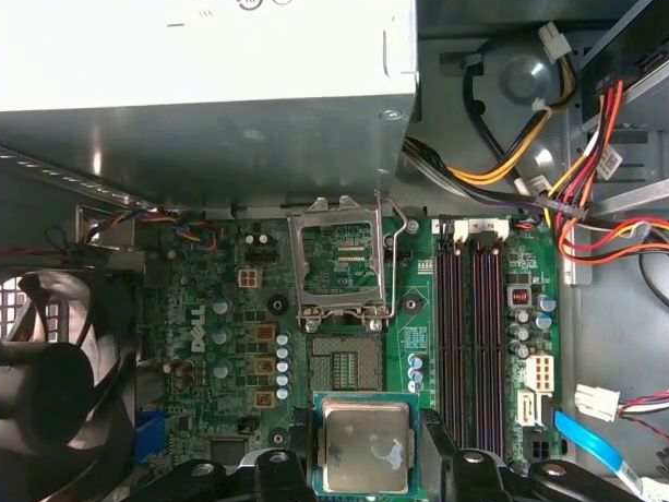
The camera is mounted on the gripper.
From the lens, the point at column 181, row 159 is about sixteen centimetres away.
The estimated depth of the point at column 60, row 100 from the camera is eleven centimetres.
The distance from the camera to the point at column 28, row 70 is eleven centimetres.
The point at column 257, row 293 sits twenty-five centimetres from the camera.
